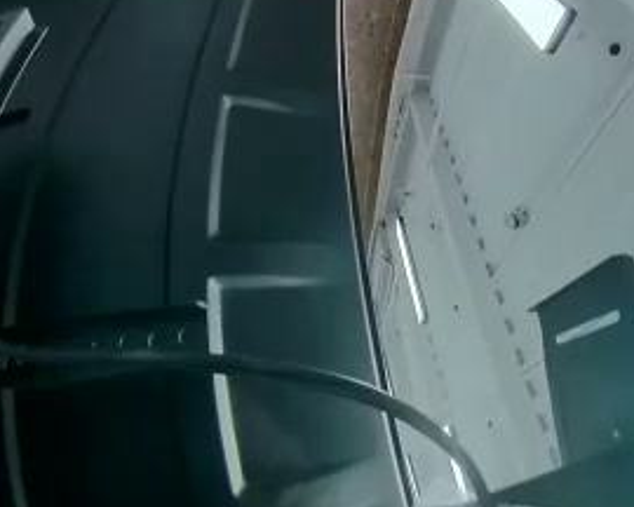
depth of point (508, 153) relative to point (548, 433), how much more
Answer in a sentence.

The offset in depth of point (508, 153) relative to point (548, 433) is 49 centimetres.

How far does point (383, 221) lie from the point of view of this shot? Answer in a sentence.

The distance between the lens and point (383, 221) is 432 centimetres.

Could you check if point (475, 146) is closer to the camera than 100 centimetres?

No

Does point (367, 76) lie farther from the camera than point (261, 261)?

Yes

